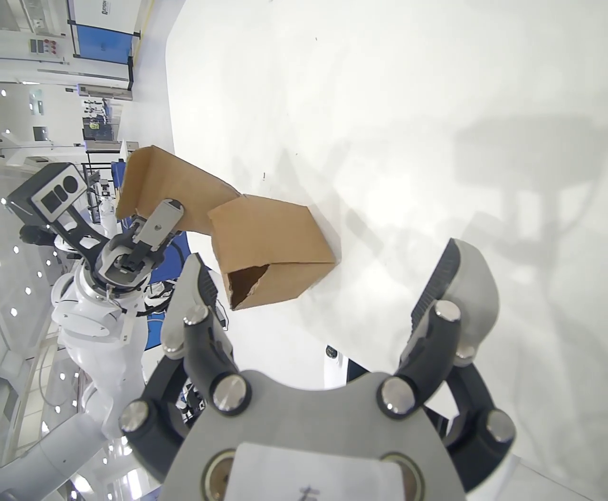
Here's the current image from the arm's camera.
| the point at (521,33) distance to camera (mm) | 113 |
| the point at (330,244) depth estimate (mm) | 244 |
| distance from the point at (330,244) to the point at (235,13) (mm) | 369 |
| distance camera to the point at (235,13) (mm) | 306 |
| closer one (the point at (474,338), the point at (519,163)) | point at (474,338) |
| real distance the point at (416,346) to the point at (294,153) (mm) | 241 |
